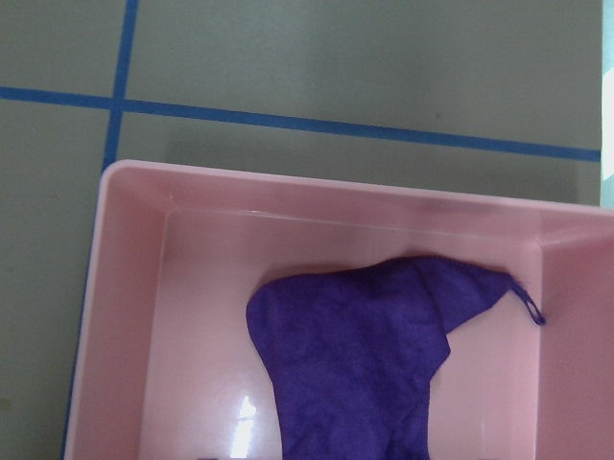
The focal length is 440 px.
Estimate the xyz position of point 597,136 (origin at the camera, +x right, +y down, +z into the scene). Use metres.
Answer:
(0.246, -0.078, 0.376)

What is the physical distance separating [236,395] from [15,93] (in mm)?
296

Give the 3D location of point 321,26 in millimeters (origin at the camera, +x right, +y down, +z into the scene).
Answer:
(11, -170, 373)

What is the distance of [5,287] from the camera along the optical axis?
1.110 feet

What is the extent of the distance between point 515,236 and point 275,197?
0.647 ft

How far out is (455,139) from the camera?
370 millimetres

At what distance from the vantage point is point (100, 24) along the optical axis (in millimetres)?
363

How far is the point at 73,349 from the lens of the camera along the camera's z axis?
336mm

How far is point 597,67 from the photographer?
383mm

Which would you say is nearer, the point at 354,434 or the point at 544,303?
the point at 354,434

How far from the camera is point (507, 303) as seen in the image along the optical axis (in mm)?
357

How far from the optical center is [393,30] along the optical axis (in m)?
0.38

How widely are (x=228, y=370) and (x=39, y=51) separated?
29.8 cm

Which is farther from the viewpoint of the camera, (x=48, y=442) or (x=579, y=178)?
(x=579, y=178)

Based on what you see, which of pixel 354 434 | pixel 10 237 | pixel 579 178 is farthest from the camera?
pixel 579 178

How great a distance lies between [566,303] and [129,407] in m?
0.33

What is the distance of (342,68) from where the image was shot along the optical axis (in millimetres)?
370

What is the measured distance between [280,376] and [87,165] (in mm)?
222

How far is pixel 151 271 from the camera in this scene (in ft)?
1.06

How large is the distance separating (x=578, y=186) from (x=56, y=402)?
44.9 cm

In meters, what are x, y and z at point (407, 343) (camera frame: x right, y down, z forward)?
(0.071, 0.082, 0.317)

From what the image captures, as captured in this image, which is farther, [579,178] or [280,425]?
[579,178]

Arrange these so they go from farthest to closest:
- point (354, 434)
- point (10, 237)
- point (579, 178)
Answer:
point (579, 178) → point (10, 237) → point (354, 434)
